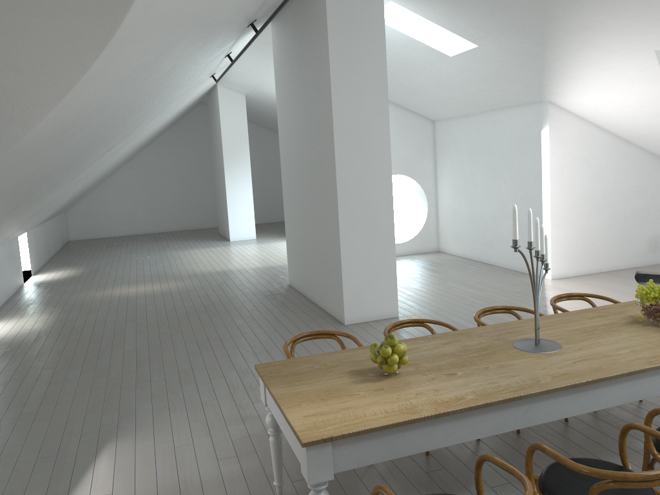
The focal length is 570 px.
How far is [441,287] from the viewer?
27.6 feet

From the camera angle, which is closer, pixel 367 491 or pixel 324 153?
pixel 367 491

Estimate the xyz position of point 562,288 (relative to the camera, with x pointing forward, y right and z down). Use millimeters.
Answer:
(7926, 3223, 806)

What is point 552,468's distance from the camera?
2.59 metres

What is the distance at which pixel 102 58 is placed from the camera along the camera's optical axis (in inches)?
106

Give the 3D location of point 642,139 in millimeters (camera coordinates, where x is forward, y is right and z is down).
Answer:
(8453, 4621, -1344)

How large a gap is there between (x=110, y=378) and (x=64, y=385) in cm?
41

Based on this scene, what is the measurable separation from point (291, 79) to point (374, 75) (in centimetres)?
180

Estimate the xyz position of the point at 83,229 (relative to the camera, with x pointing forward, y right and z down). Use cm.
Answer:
(1783, -770, -4)

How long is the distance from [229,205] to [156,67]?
1093cm

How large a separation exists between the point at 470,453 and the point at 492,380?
3.64ft

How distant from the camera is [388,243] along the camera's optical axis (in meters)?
6.88

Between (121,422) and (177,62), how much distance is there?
300 centimetres

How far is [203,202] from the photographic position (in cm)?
1892

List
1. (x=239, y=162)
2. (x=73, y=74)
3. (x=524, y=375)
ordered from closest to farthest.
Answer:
(x=73, y=74) → (x=524, y=375) → (x=239, y=162)

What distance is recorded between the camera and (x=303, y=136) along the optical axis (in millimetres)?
7716

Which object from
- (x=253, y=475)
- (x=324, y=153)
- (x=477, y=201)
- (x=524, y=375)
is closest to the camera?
(x=524, y=375)

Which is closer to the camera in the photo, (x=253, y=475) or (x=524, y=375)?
(x=524, y=375)

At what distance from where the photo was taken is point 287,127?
8.44 m

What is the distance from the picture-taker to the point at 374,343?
306cm

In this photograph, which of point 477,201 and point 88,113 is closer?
point 88,113

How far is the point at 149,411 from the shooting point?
4.66 meters

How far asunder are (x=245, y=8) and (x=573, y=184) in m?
5.69
